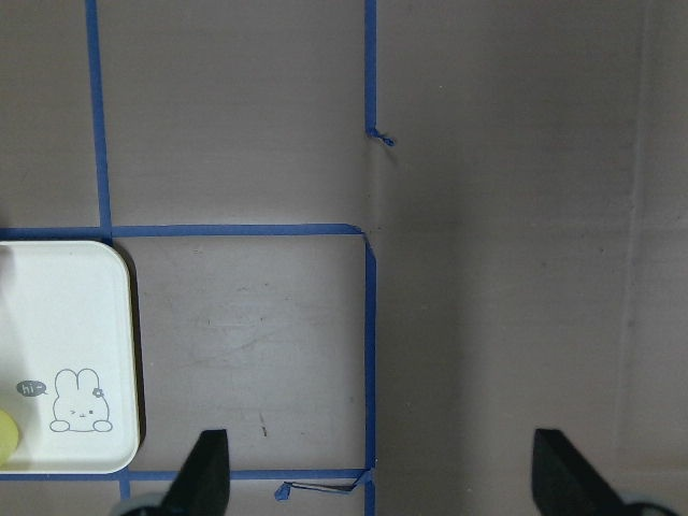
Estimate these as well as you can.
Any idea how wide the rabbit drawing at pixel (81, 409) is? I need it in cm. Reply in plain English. The real-world width of the rabbit drawing at pixel (81, 409) is close to 4.8 cm.
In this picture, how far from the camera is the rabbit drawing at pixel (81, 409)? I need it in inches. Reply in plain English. Looking through the camera, the rabbit drawing at pixel (81, 409) is about 18.8 in away.
